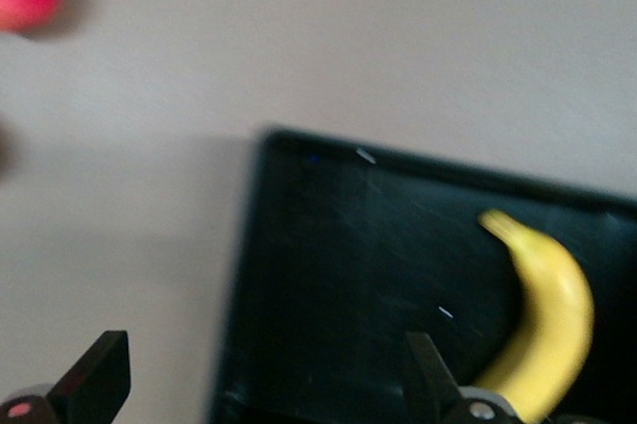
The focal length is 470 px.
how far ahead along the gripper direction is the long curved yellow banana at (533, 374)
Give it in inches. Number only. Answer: 6.2
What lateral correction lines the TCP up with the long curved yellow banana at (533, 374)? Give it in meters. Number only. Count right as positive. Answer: +0.179
